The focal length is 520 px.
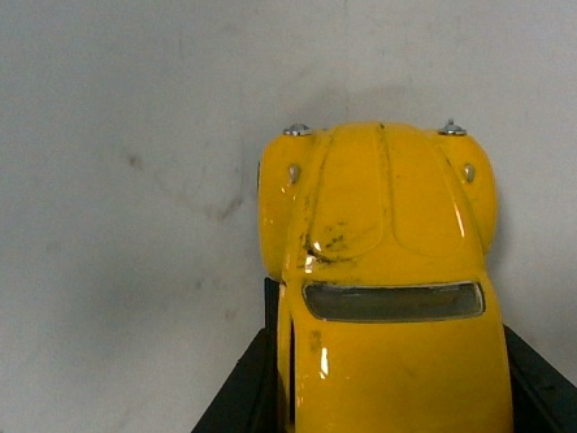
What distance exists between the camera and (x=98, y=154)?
118 millimetres

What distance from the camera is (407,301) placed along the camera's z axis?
0.082 metres

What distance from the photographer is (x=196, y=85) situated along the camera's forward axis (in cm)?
12.3

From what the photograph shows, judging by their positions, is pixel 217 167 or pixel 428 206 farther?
pixel 217 167

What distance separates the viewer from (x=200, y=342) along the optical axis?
4.26 inches

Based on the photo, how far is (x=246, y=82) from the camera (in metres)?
0.124

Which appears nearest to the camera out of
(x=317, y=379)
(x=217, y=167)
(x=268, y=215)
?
(x=317, y=379)

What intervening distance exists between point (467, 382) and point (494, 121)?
0.076 metres

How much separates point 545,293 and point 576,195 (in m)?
0.026

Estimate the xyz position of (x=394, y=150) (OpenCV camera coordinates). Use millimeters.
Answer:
(19, -12, 92)

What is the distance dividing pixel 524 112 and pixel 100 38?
10.5 centimetres

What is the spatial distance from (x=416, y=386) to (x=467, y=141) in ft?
0.161

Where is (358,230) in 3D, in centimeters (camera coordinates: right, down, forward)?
(1.2, 0.2, 8.6)

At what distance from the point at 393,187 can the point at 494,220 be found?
0.023m

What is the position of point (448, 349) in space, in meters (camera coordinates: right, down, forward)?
(0.024, 0.020, 0.076)

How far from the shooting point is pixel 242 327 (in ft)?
0.356

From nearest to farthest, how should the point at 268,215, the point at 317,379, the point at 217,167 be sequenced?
1. the point at 317,379
2. the point at 268,215
3. the point at 217,167

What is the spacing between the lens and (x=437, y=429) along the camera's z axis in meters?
0.073

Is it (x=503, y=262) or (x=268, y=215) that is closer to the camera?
(x=268, y=215)

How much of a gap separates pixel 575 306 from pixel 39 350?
0.396ft

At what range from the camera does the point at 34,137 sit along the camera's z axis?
0.389 ft

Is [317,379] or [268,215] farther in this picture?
[268,215]

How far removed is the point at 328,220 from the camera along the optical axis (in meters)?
0.087
